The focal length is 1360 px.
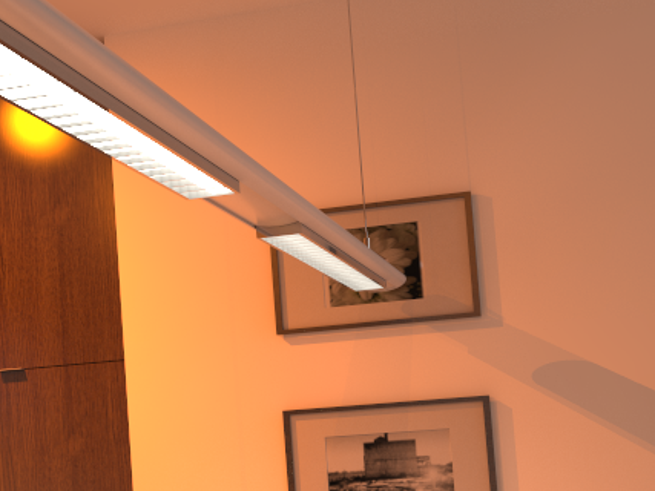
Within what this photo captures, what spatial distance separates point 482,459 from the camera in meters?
3.22

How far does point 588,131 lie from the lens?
3288mm

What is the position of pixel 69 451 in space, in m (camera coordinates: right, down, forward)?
(-0.67, 0.54, 3.47)

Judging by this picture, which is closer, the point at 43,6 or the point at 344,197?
the point at 43,6

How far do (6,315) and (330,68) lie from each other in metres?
1.06

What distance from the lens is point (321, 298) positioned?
334cm

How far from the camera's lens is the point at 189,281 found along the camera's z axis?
3426 mm

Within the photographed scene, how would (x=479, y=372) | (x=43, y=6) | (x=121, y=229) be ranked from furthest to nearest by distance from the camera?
(x=121, y=229) → (x=479, y=372) → (x=43, y=6)

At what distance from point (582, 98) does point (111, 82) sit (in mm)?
2169

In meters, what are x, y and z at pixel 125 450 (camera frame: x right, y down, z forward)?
(-0.52, 0.53, 3.44)

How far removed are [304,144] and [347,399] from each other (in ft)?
2.10

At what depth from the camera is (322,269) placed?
2.63m

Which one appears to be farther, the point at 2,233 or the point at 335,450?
the point at 2,233

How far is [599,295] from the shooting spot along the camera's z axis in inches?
127

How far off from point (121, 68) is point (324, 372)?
6.92 feet

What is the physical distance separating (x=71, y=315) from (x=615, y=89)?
4.77 feet

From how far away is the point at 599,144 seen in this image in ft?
10.8

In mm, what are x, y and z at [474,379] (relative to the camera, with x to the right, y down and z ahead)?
(345, 319, 3259)

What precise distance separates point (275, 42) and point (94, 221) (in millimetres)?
654

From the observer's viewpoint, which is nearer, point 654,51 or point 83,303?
point 654,51

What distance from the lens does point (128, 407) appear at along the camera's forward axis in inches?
134

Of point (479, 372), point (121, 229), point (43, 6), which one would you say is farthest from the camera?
point (121, 229)

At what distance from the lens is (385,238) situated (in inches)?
131
